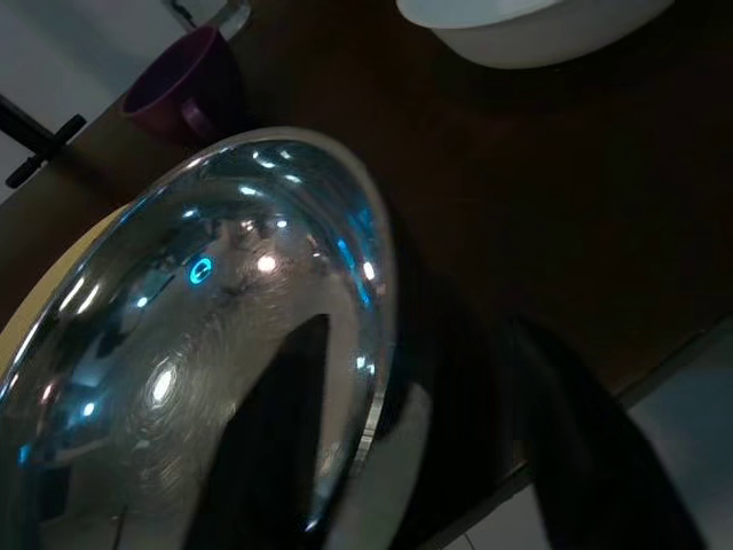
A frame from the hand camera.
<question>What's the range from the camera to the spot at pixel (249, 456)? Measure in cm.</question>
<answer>7.0 centimetres</answer>
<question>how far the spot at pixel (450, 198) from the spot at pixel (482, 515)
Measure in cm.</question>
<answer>12.3 centimetres</answer>
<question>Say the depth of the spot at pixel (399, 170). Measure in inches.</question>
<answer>9.1 inches</answer>
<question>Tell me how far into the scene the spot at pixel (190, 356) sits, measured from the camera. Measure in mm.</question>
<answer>186 millimetres</answer>
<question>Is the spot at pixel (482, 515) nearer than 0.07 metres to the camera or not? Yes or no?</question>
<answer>no</answer>
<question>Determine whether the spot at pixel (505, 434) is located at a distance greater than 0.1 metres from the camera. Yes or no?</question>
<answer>yes</answer>
